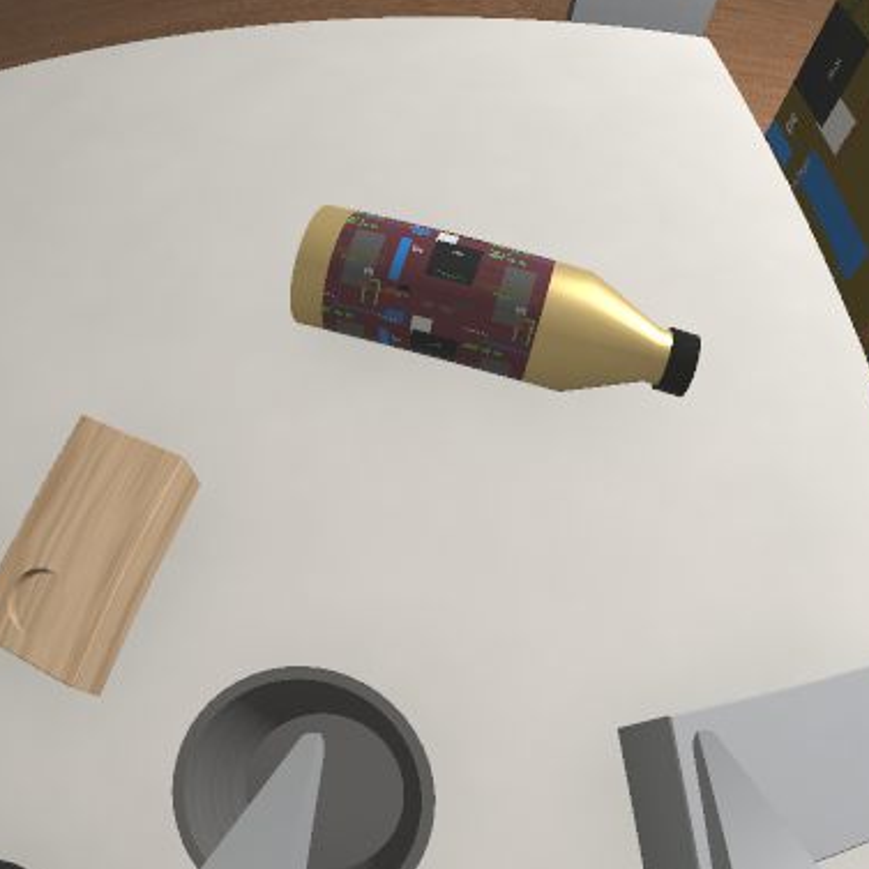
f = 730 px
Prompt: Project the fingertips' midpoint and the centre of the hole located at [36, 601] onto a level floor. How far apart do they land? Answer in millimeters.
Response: 172mm

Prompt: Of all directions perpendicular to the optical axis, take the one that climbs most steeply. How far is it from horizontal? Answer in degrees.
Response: 27 deg

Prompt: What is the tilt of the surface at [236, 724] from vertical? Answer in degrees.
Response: 4 deg

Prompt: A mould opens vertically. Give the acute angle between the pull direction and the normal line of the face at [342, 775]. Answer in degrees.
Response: 0 deg

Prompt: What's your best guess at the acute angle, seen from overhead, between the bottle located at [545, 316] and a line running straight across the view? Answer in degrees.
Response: 16 deg

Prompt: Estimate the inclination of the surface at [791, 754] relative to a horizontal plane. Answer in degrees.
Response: 0 deg

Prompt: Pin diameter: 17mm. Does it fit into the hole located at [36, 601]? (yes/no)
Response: Yes

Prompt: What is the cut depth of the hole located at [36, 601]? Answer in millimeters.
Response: 6mm

